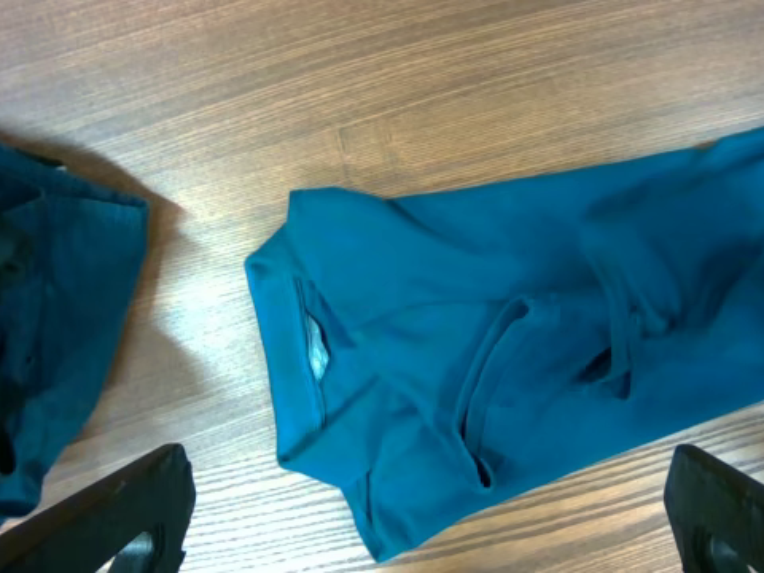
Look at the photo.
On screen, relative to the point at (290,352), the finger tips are lower.
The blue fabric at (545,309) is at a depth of 37.5 cm.
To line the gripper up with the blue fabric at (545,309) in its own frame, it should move 8.0 cm to the right and 10.7 cm down.
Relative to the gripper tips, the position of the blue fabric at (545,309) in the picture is higher.
